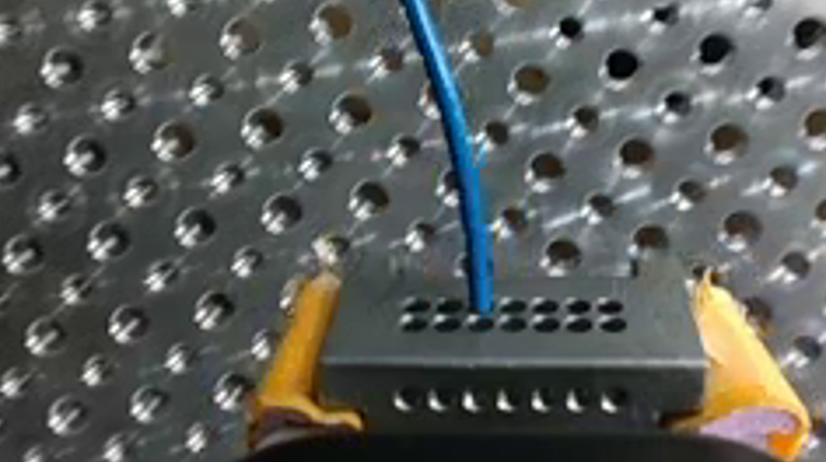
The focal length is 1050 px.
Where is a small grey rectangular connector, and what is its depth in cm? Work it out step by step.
Position in the image: (582, 358)
Edges: (326, 348), (701, 344)
Size in pixels = √((701 − 326)² + (348 − 344)²) = 375 px
Actual size ≈ 4.0 cm
Distance = focal length × actual size ÷ size in pixels = 1050 × 4.0 ÷ 375 = 11.2 cm
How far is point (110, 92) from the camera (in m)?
0.232
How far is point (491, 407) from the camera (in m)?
0.111
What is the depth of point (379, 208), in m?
0.237
